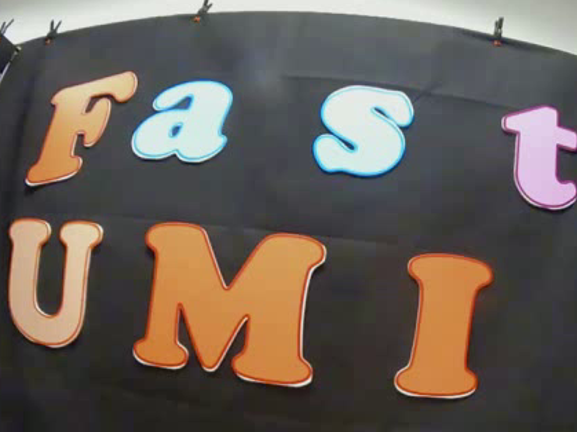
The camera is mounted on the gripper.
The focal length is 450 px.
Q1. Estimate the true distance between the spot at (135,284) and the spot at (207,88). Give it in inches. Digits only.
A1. 19.9

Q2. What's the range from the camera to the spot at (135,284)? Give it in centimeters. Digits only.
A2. 85.9

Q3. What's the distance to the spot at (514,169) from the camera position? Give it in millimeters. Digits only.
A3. 853

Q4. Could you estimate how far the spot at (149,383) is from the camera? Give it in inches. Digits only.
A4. 31.6

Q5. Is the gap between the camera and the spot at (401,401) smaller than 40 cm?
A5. no

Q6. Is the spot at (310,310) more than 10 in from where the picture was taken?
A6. yes

